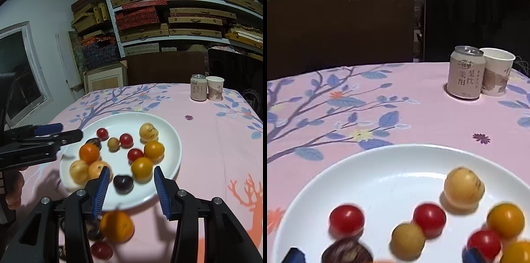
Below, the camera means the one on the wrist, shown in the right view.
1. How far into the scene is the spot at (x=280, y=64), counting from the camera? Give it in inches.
Maybe 45.8 inches.
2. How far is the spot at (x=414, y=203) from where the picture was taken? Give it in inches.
10.6 inches from the camera.
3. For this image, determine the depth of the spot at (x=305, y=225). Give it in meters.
The depth is 0.217 meters.
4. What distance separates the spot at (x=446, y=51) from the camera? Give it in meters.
Depth: 1.262 meters.
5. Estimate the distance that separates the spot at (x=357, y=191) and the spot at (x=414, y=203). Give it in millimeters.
approx 60 millimeters
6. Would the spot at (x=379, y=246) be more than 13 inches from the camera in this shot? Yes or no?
no
